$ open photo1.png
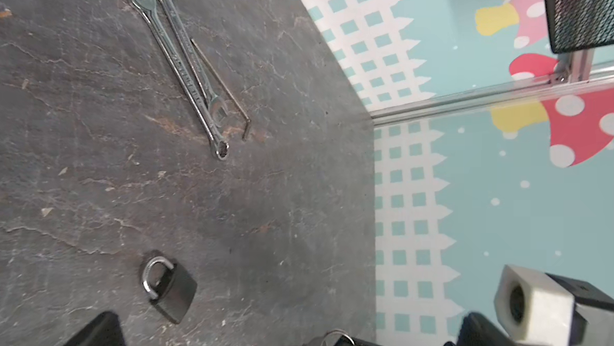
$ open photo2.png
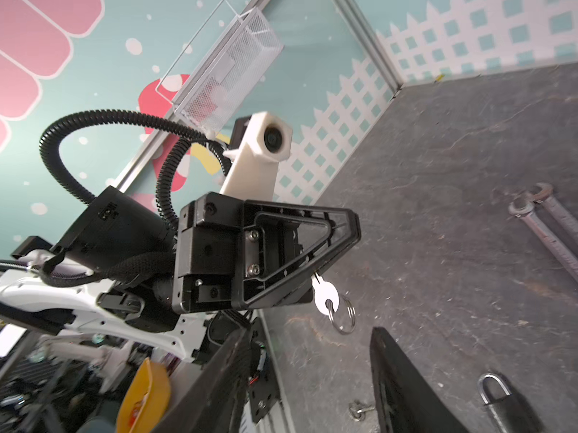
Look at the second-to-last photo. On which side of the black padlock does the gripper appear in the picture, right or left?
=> Right.
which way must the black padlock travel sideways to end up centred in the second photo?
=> Left.
